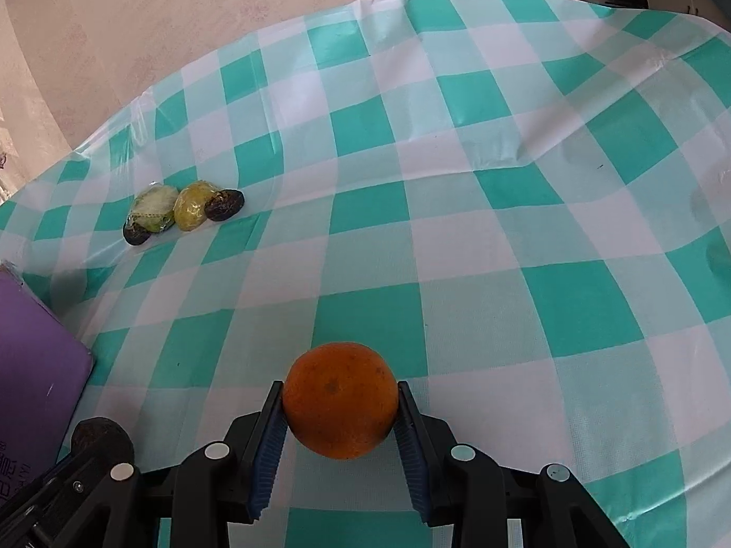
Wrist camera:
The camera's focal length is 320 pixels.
Making a two-panel strip of the dark brown round fruit at (228, 201) and the orange at (339, 390) arranged as they are in the photo, which panel goes on the right, the dark brown round fruit at (228, 201) or the orange at (339, 390)?
Answer: the orange
If the dark brown round fruit at (228, 201) were slid straight toward the orange at (339, 390), would it move right or left across the image?
Answer: right
